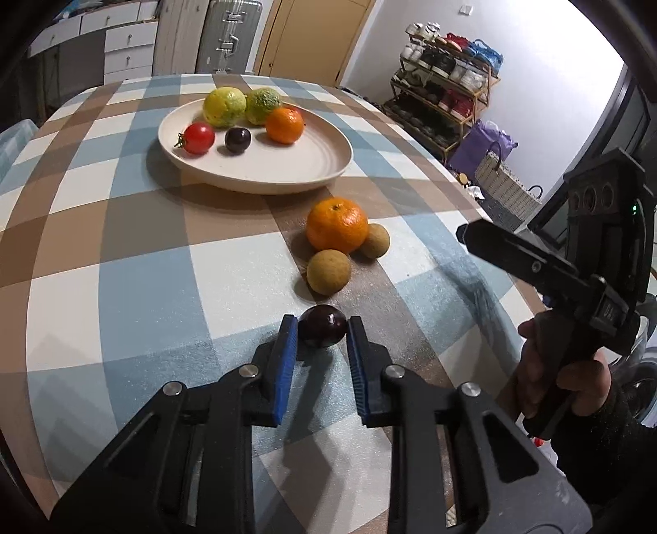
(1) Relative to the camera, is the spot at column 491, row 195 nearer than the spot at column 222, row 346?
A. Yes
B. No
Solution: B. No
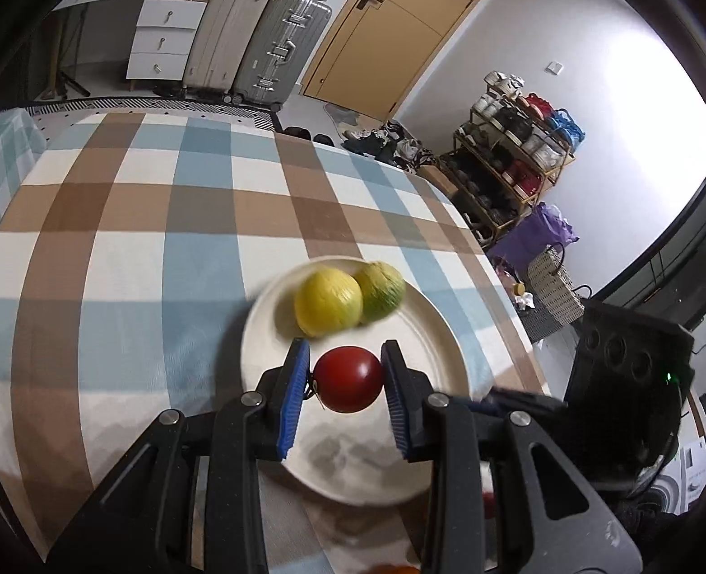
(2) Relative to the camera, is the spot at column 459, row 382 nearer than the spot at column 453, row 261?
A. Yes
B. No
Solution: A. Yes
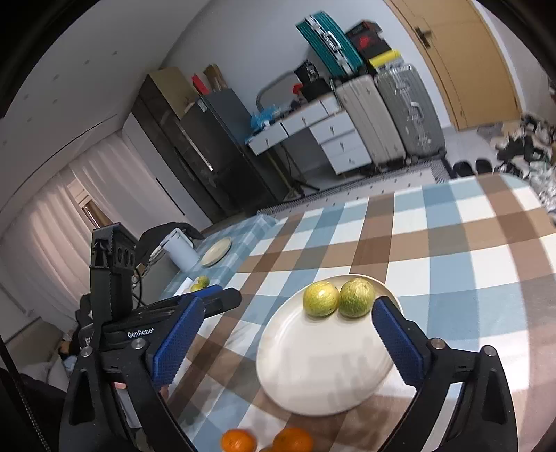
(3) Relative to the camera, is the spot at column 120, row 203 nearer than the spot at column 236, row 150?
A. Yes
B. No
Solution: B. No
